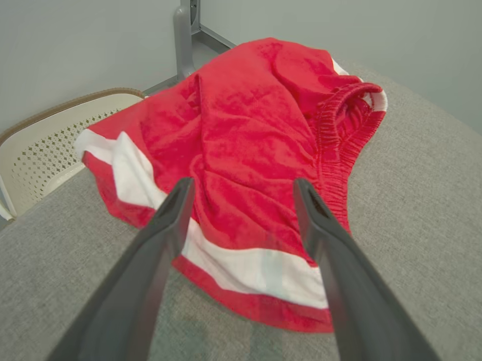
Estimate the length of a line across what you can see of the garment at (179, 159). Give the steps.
True span ~ 19.3 cm
Edges: (80, 135), (345, 199)
Span in pixels = sqrt((345 - 80)**2 + (199 - 135)**2) = 273 px
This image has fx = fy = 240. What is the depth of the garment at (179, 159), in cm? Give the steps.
Depth = focal length * true span / span in pixels = 240 * 19.3 / 273 = 17.0 cm
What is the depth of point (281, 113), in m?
0.192
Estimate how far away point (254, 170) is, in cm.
16.1
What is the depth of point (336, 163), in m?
0.187
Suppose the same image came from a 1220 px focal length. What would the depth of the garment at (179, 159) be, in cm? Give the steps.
Depth = focal length * true span / span in pixels = 1220 * 19.3 / 273 = 86.2 cm
